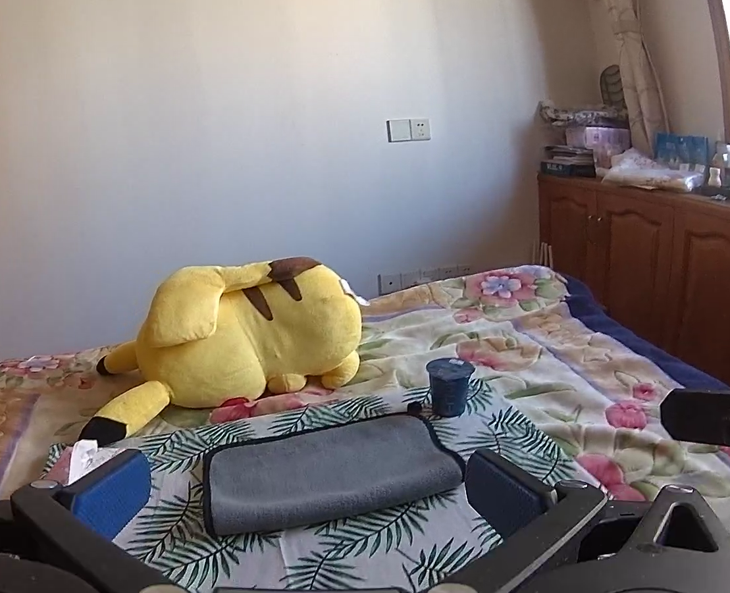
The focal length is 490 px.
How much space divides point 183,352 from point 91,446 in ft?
0.79

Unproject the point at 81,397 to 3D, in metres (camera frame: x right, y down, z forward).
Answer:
(-0.513, 0.178, 0.771)

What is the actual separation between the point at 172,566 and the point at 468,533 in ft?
0.96

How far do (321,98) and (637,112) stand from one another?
1.19 metres

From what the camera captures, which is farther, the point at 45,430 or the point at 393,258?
the point at 393,258

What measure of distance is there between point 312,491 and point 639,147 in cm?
176.6

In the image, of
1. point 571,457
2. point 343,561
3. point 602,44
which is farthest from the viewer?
point 602,44

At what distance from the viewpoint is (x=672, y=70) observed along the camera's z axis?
1441 mm

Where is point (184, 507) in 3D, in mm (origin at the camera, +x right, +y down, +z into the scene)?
(-200, 236, 487)

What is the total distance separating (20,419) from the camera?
25.99 inches

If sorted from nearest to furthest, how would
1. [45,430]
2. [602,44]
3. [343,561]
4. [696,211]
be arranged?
1. [343,561]
2. [45,430]
3. [696,211]
4. [602,44]

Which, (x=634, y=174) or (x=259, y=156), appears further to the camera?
(x=259, y=156)

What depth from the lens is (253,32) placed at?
5.008ft

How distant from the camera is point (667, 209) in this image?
128.8 cm

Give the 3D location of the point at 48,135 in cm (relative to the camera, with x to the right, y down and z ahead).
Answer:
(-109.9, -60.6, 140.8)

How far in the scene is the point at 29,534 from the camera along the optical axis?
69 millimetres

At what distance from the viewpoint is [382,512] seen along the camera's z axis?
0.48m

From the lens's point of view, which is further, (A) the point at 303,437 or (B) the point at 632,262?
(B) the point at 632,262

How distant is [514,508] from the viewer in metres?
0.10

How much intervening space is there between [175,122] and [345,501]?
1.49 m

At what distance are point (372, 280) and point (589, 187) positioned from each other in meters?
0.91

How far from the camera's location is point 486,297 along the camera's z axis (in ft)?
3.64

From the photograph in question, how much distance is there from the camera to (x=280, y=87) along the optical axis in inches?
63.27
